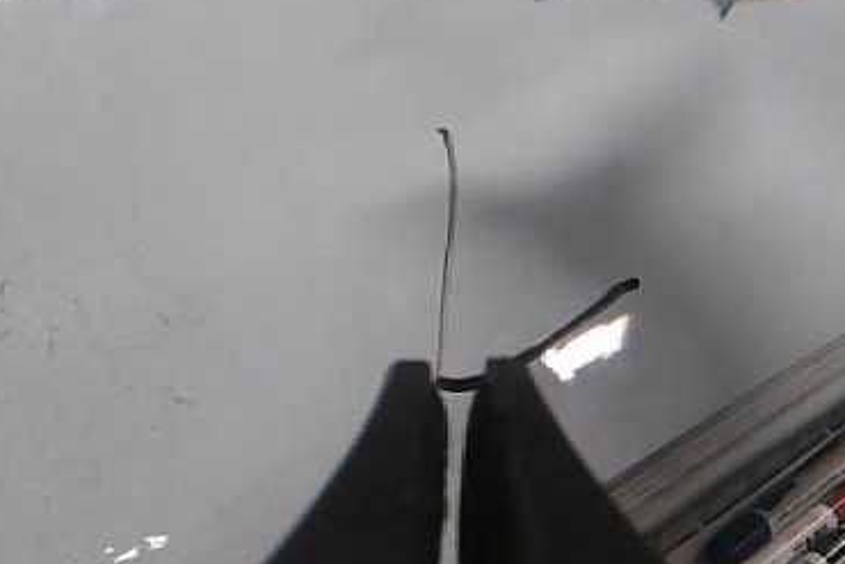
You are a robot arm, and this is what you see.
**Can you tell me the distance from the gripper's fingers to the board @ (x=74, y=213)? [m]**
0.171m.

